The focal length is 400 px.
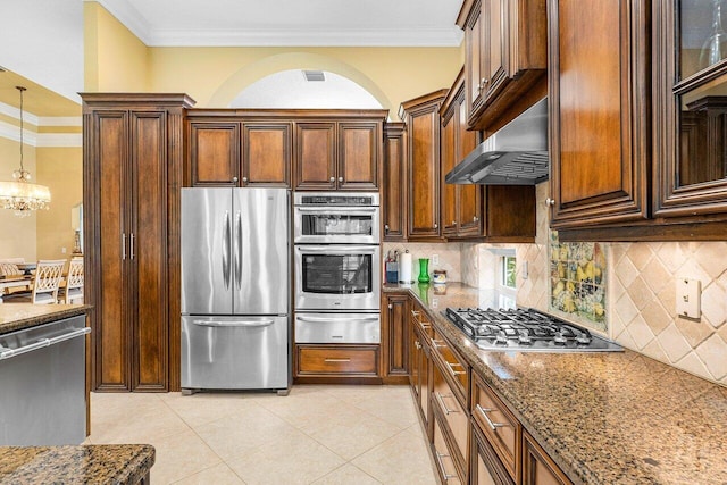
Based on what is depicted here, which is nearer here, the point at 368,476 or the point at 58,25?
the point at 368,476

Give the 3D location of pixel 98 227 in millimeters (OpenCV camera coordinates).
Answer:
(-2255, -126, 3406)

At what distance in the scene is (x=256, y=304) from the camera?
11.2 feet

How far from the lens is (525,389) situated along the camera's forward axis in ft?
3.59

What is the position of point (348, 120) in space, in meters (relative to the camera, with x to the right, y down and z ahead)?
(-0.14, -1.10, 3.62)

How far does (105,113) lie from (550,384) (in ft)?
12.7

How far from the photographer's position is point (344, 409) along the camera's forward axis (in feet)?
10.2

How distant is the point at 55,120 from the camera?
7.86m

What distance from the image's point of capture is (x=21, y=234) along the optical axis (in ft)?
26.6

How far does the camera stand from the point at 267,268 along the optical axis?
3.40 meters

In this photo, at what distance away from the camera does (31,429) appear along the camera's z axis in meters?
2.21

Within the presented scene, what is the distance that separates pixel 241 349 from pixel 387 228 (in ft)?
5.49

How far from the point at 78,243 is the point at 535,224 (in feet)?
30.8

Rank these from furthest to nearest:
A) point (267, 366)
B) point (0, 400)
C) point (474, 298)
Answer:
point (267, 366) > point (474, 298) > point (0, 400)

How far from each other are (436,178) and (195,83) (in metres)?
2.67

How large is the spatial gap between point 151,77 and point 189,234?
1.88 meters

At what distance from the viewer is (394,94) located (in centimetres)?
410

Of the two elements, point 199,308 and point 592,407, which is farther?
point 199,308

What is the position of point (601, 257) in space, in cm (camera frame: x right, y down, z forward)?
(99, 6, 167)

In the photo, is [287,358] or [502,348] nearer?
[502,348]

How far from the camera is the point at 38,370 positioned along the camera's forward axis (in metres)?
2.26

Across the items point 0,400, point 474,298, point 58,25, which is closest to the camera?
point 0,400

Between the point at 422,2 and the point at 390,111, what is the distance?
99 centimetres
